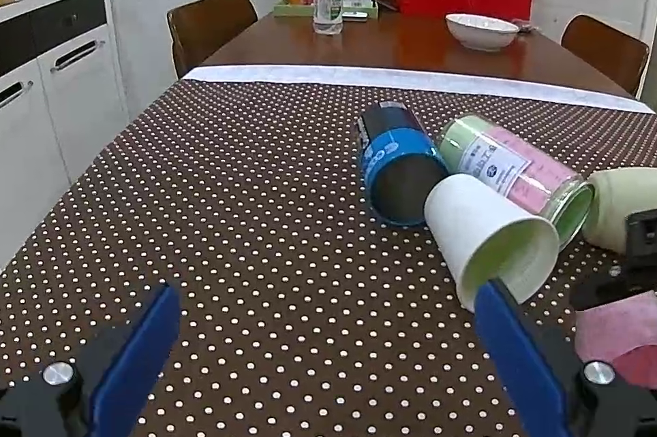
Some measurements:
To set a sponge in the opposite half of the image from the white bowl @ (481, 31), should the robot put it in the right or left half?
Left

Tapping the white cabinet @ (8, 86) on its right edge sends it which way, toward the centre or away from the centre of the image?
Away from the centre

